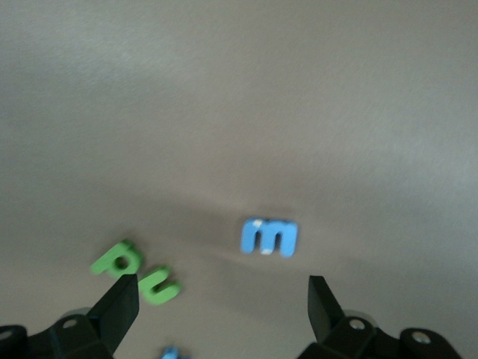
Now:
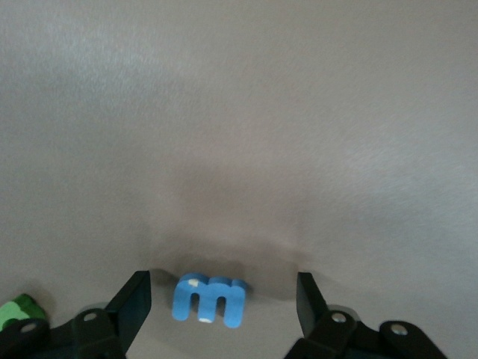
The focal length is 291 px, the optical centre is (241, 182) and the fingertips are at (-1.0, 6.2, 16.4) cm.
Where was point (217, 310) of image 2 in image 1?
[275, 244]
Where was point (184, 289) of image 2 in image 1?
[250, 228]
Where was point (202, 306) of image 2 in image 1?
[264, 241]
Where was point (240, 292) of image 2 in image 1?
[293, 229]
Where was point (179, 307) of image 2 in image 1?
[246, 243]
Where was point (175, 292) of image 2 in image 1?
[243, 230]
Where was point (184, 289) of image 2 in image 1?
[251, 228]
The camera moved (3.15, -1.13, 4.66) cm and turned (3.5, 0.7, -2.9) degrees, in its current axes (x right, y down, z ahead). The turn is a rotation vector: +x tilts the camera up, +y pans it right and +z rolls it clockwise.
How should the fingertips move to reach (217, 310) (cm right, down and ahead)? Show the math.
In image 1: (275, 244)
Lens distortion: small
Corrected for the turn = (275, 244) rotated by (-3.5, -0.7, 2.9) degrees = (268, 264)
Disparity in x = 268 - 217 = 51 px
Pixels from centre = 268 - 241 = 27 px
Depth = (focal length · move right - pixels from centre · move ahead) / disparity = (291 · 3.15 - 27 · 4.66) / 51 = (916.65 - 125.82) / 51 = 790.83 / 51 = 15.5 cm
Right of the camera = (x - centre x) · depth / focal length = (217 - 241) · 15.5 / 291 = -1.3 cm
Down from the camera = (y - centre y) · depth / focal length = (310 - 182) · 15.5 / 291 = 6.8 cm
From the fingertips = (right, down, depth) - fingertips = (-1.3, 6.8, 15.5) - (-1.0, 6.2, 16.4) = (-0.3, 0.6, -0.9) cm
Between the fingers? yes
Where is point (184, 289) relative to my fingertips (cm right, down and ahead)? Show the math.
In image 1: (250, 228)
Lens distortion: small
Corrected for the turn = (250, 228) rotated by (-3.5, -0.7, 2.9) degrees = (244, 247)
Disparity in x = 244 - 184 = 60 px
Pixels from centre = 244 - 241 = 3 px
Depth = (focal length · move right - pixels from centre · move ahead) / disparity = (291 · 3.15 - 3 · 4.66) / 60 = (916.65 - 13.98) / 60 = 902.67 / 60 = 15.0 cm
Right of the camera = (x - centre x) · depth / focal length = (184 - 241) · 15.0 / 291 = -2.9 cm
Down from the camera = (y - centre y) · depth / focal length = (289 - 182) · 15.0 / 291 = 5.5 cm
From the fingertips = (right, down, depth) - fingertips = (-2.9, 5.5, 15.0) - (-1.0, 6.2, 16.4) = (-1.9, -0.7, -1.4) cm
Between the fingers? yes
